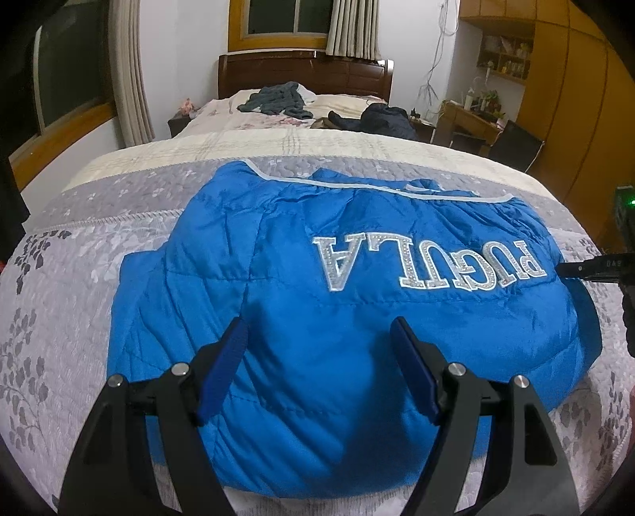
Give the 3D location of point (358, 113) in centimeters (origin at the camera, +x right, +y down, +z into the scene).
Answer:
(31.8, -120.3, 171.8)

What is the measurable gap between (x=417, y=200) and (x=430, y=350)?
0.193 meters

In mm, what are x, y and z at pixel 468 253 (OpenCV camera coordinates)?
(123, -6, 174)

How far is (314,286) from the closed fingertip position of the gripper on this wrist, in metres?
0.023

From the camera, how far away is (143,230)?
237mm

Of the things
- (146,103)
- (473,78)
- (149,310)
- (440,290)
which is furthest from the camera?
(473,78)

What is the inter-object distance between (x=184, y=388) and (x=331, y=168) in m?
0.344

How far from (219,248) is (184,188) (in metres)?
0.225

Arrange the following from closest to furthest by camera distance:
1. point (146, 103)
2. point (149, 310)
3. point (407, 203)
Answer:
point (149, 310), point (407, 203), point (146, 103)

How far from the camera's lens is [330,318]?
0.128m

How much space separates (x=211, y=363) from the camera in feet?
0.251

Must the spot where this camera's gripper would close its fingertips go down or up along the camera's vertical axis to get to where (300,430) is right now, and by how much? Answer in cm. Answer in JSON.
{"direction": "down", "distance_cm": 3.8}

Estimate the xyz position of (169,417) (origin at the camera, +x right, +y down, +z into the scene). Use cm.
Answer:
(-4.2, 4.4, 4.8)

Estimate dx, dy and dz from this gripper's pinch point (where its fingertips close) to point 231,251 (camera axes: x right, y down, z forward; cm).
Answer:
(-5.4, -4.0, 1.3)

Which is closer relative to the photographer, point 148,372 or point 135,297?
point 148,372

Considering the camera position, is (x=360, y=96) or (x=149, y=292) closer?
(x=149, y=292)

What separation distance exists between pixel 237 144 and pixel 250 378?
446 millimetres

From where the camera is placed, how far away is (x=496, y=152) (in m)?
1.422

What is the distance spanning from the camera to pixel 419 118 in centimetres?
220.5

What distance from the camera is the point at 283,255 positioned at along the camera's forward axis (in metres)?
0.149

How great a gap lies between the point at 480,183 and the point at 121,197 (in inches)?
25.57

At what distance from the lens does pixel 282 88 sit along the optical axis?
5.693ft

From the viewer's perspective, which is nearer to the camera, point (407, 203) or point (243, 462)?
point (243, 462)

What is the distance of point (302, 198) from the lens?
206 millimetres

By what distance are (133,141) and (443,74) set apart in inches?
123.50

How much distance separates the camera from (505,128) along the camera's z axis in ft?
4.222

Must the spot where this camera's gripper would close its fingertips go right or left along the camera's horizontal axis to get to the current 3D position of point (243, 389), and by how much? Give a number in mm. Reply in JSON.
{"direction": "left", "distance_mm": 35}
